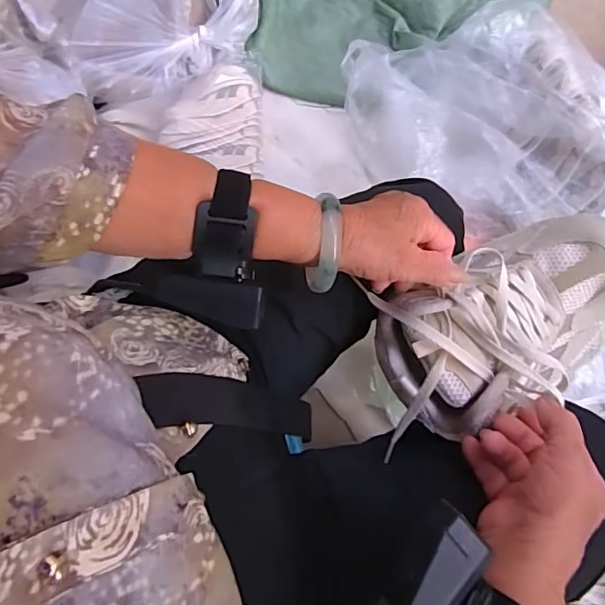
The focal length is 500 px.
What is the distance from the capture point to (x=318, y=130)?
938mm

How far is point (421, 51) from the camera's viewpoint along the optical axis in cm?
79.9

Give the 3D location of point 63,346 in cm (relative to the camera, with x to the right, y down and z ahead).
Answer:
(-9.6, 1.5, 21.4)

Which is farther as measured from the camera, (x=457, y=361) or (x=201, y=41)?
(x=201, y=41)

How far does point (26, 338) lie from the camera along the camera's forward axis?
0.202 meters

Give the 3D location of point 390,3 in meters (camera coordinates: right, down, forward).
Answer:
(0.180, -0.611, 0.916)

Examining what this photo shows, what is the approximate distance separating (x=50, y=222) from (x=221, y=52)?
0.709 metres

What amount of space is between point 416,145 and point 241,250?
1.643 ft

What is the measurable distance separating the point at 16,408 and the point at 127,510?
57 millimetres

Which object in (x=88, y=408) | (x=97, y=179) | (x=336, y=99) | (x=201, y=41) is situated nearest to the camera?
(x=88, y=408)

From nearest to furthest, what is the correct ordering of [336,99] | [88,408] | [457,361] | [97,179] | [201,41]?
[88,408]
[97,179]
[457,361]
[201,41]
[336,99]

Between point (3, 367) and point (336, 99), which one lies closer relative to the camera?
point (3, 367)

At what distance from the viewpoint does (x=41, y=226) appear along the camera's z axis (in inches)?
10.79

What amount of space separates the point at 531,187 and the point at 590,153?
0.115 m

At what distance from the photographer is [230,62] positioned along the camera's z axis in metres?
0.842

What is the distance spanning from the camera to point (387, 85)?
714mm

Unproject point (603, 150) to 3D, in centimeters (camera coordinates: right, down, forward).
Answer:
(45.9, -23.3, 69.9)

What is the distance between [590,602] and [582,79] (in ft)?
2.455

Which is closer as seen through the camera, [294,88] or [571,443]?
[571,443]

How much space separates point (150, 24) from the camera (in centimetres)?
75.0

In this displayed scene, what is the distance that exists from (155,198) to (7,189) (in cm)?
7.0

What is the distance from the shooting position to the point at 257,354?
39.1 centimetres

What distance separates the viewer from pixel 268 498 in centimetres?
31.0
